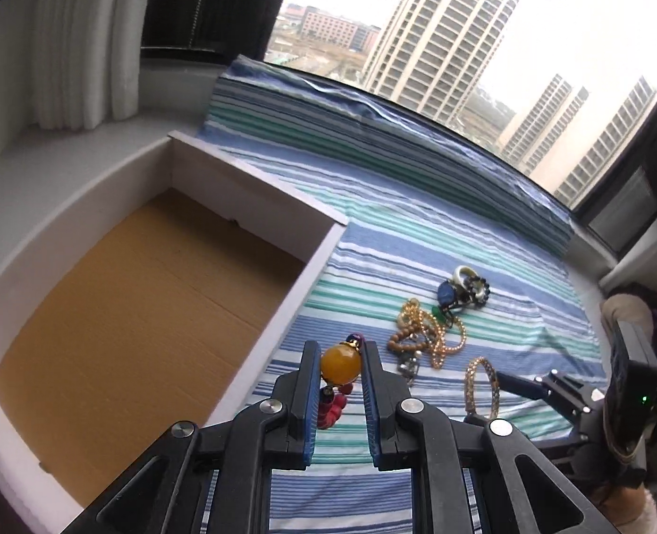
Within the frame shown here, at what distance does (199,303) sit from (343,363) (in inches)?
11.20

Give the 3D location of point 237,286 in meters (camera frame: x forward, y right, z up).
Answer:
(0.372, -0.120, -0.026)

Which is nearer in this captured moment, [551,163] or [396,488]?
[396,488]

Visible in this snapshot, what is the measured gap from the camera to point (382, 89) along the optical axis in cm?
70.4

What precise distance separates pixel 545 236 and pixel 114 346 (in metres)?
1.131

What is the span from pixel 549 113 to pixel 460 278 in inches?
29.17

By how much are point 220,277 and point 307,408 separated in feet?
1.071

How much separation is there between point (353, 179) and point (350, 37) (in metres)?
0.417

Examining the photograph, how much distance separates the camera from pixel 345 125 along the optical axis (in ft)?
2.007

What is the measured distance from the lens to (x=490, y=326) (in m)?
0.490

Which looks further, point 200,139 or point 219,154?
point 200,139

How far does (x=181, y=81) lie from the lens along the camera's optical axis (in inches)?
20.88

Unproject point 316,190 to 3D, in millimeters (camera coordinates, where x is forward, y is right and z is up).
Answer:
(555, -24, 148)

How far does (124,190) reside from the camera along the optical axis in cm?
33.7

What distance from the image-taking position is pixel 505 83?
633mm

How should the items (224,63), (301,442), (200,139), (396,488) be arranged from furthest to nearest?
1. (224,63)
2. (200,139)
3. (396,488)
4. (301,442)

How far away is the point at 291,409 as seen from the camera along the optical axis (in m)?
0.075

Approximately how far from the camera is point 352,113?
1.963 ft

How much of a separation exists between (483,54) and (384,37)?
29.2cm

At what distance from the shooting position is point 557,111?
648 millimetres

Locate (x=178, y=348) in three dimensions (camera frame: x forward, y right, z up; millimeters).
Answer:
(296, -174, -93)

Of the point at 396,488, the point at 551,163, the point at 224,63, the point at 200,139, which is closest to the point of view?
the point at 396,488

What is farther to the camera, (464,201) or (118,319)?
(464,201)
